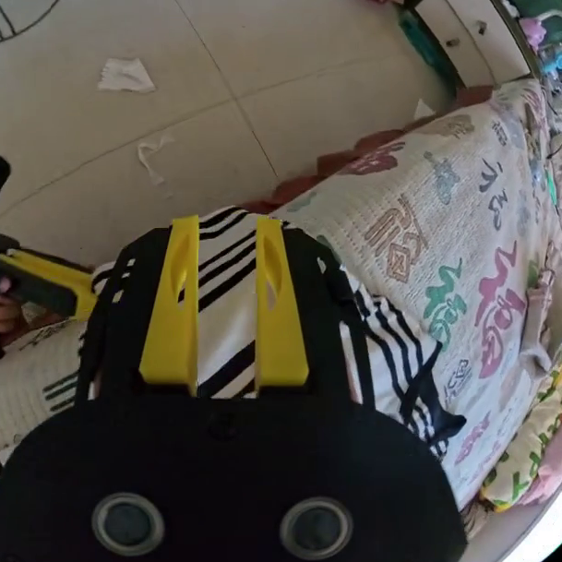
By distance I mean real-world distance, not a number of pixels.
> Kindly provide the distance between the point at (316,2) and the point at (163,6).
Around 0.598 m.
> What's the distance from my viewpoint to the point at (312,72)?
It's about 0.669 m away.
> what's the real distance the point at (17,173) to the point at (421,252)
About 0.860 m, straight-line.
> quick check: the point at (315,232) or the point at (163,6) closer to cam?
That would be the point at (315,232).
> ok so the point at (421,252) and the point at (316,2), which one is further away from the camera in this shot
It would be the point at (316,2).
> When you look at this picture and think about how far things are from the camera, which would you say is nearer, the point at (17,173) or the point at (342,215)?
The nearer one is the point at (342,215).
